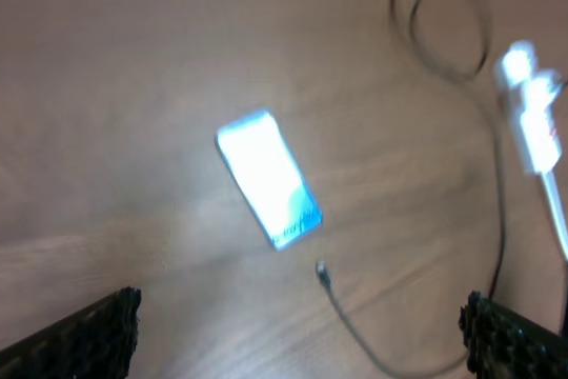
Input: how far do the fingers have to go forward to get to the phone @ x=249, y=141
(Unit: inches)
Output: Approx. 12.6 in.
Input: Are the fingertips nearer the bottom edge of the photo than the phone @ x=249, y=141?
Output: Yes.
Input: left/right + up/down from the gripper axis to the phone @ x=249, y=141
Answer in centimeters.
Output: The gripper should go 6.7 cm left and 5.5 cm down.
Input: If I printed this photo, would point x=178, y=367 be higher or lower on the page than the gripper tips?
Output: Point x=178, y=367 is lower in the photo.
